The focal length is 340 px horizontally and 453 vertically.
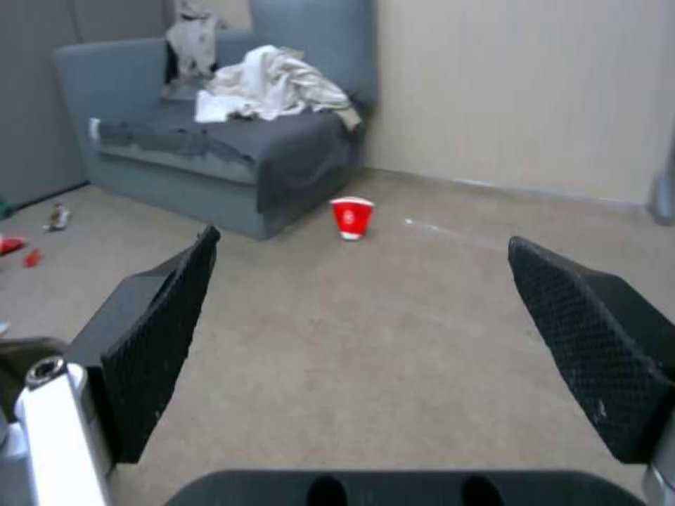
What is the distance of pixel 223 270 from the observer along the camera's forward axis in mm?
1140

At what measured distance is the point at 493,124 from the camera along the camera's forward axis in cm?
140.0

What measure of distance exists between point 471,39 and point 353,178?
66.7cm

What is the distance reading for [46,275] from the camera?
1.218 metres

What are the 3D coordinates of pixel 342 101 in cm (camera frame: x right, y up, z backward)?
(1.7, 49.1, -144.9)

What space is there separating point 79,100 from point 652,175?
8.099ft

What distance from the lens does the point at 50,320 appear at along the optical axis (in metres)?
1.016

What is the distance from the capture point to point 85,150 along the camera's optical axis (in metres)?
1.837

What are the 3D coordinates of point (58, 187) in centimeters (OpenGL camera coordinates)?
(-152.5, 28.3, -185.6)

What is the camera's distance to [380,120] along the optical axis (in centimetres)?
164.7

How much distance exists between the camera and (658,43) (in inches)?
42.83

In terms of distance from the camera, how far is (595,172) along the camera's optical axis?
127.3 cm

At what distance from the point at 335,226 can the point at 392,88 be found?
0.609 m

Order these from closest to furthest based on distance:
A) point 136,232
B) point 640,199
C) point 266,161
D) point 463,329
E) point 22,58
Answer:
1. point 463,329
2. point 266,161
3. point 640,199
4. point 136,232
5. point 22,58

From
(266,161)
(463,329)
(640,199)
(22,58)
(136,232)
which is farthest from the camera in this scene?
(22,58)

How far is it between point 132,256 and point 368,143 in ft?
3.619

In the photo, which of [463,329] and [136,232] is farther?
[136,232]

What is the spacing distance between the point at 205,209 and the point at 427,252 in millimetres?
884

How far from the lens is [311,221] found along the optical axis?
4.478 ft

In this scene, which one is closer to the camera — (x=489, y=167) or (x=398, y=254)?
(x=398, y=254)

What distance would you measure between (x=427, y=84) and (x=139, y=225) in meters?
1.330

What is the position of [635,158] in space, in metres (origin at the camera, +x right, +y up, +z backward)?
(1.048, 0.262, -1.204)

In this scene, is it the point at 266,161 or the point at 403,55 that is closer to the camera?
the point at 266,161
